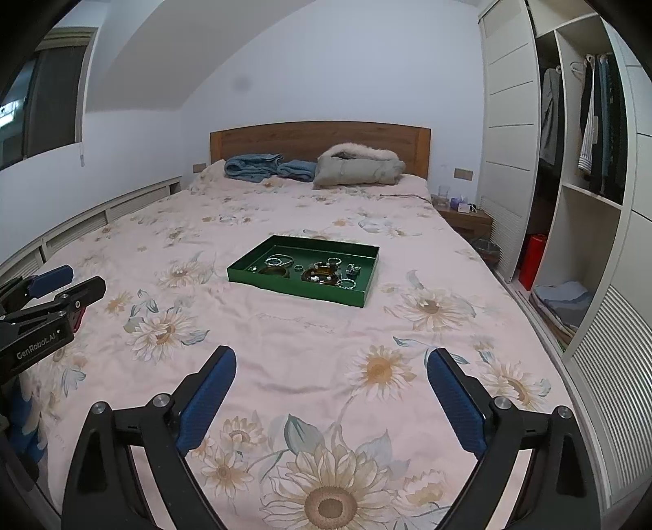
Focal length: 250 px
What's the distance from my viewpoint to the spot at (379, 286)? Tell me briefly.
Roughly 0.510 m from the viewpoint.
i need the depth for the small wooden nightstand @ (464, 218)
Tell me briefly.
Close to 1.541 m.
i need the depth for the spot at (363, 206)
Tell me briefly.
About 1.146 m from the camera.
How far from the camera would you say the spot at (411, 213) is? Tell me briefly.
Around 1.085 m.
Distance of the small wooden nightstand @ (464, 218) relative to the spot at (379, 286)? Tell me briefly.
~1.389 m
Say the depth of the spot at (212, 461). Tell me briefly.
0.197 m from the camera.
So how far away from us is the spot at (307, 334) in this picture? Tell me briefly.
Roughly 0.387 m from the viewpoint.
